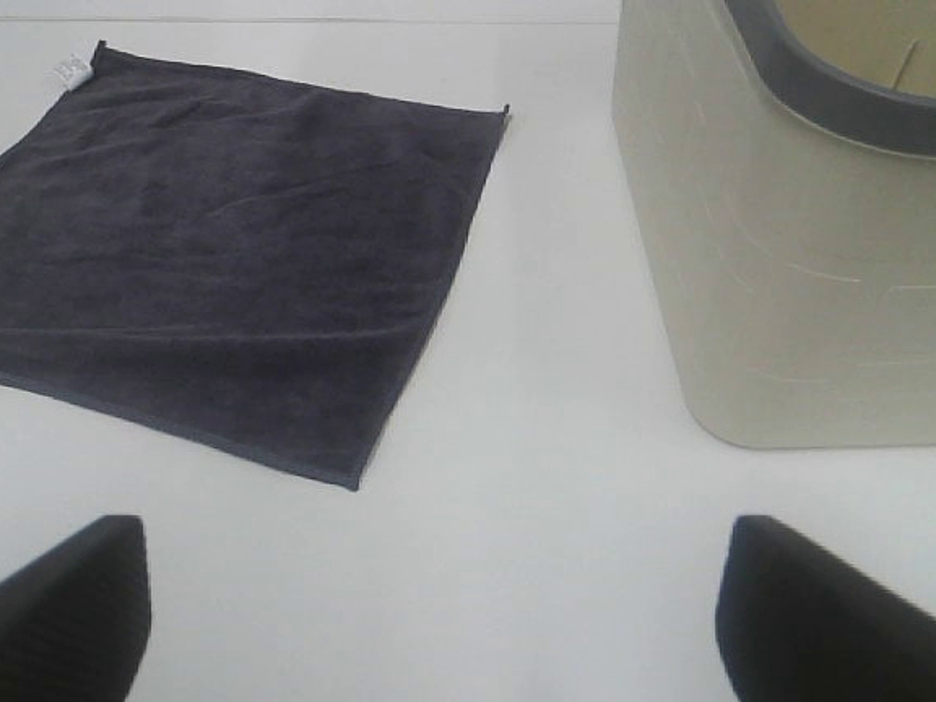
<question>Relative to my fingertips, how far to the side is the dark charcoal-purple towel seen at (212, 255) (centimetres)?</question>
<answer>Roughly 12.9 centimeters left.</answer>
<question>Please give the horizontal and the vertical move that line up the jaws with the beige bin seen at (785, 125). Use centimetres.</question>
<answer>Adjust 11.9 centimeters right and 4.9 centimeters up.</answer>
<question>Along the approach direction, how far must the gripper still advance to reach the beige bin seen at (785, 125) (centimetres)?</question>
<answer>Estimated 17.5 centimeters.</answer>
